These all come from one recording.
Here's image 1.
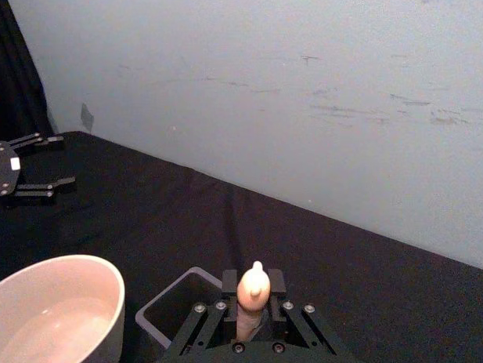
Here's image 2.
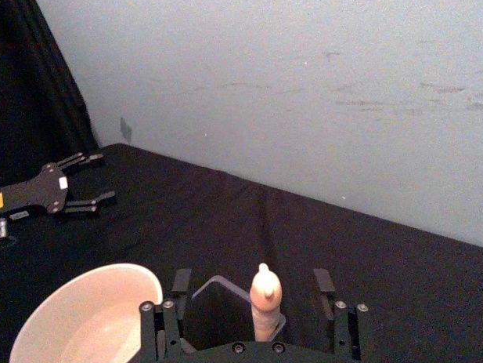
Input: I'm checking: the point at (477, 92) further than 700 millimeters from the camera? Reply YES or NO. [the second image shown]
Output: NO
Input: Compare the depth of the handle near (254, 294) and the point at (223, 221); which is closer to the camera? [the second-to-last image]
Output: handle near (254, 294)
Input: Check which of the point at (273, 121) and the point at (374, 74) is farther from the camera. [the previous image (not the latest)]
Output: point at (273, 121)
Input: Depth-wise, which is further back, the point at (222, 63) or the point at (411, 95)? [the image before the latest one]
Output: point at (222, 63)
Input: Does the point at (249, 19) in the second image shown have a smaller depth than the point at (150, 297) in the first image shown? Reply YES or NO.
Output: NO
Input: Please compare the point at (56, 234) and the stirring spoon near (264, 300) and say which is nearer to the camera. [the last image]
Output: stirring spoon near (264, 300)
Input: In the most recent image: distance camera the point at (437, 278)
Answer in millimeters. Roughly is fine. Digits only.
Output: 329
